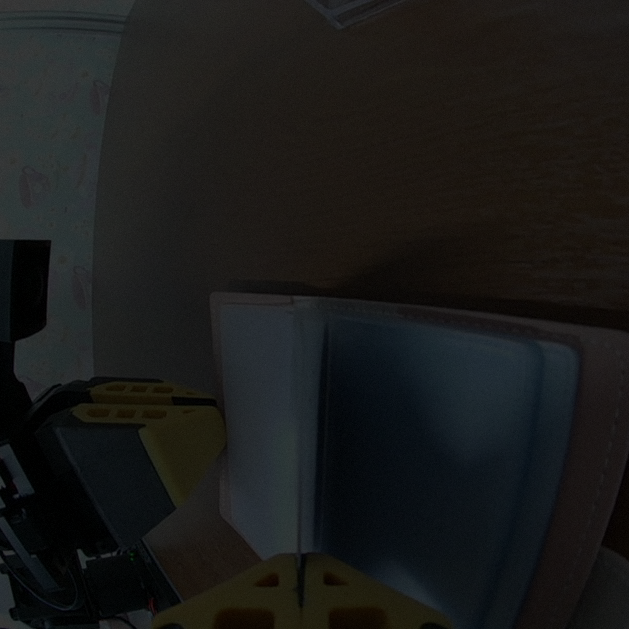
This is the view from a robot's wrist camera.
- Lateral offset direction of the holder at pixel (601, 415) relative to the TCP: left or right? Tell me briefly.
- My answer: right.
